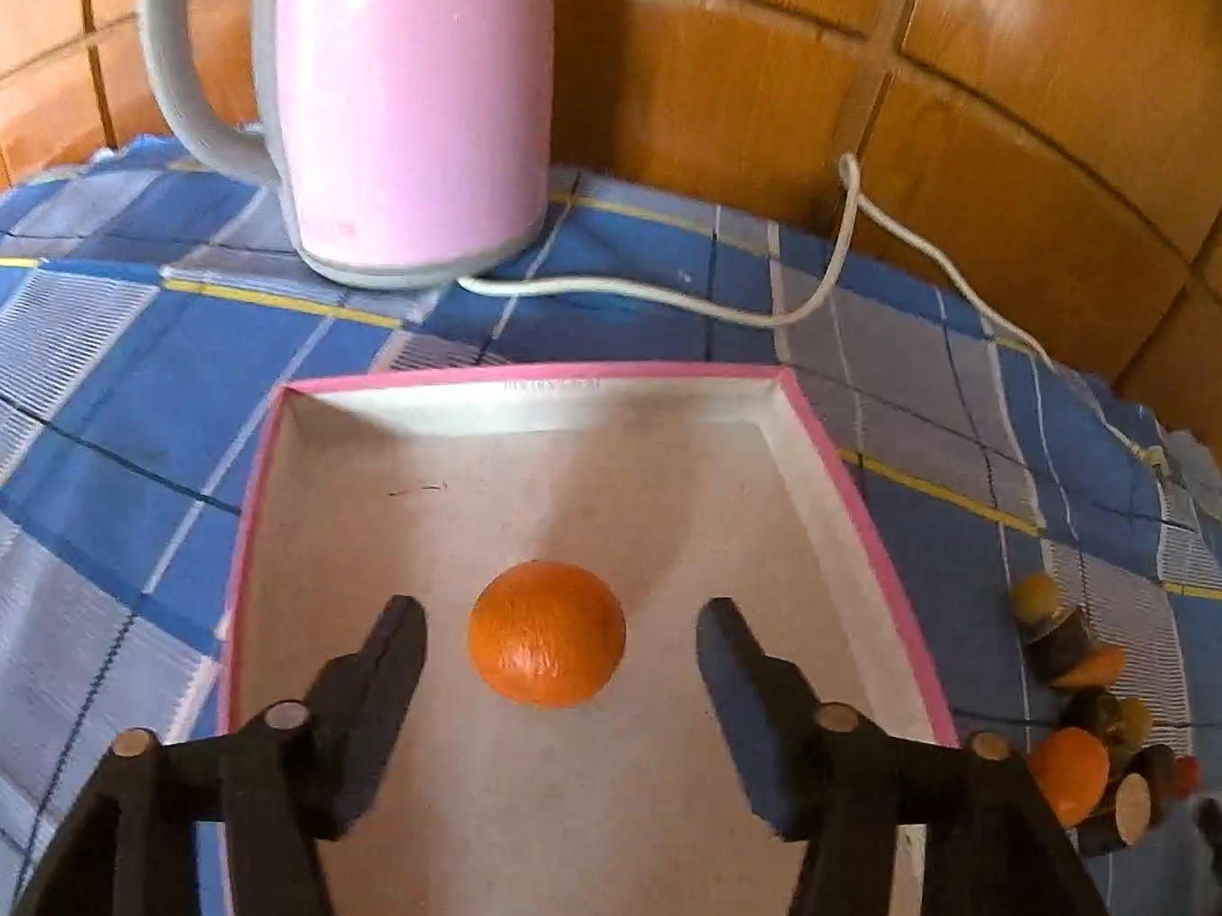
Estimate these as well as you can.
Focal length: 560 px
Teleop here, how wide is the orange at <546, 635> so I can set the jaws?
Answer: About 3.8 cm
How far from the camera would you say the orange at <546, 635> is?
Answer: About 12.1 cm
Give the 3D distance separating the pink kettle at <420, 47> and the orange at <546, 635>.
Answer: About 21.1 cm
